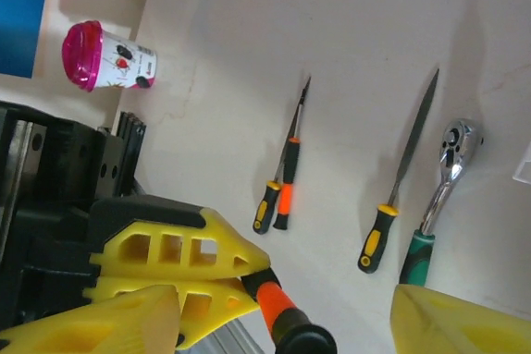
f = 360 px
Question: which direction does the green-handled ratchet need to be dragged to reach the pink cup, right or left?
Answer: Left

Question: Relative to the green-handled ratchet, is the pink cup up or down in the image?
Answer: Up

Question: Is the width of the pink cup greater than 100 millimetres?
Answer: No

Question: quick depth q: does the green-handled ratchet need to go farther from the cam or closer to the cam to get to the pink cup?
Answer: Farther

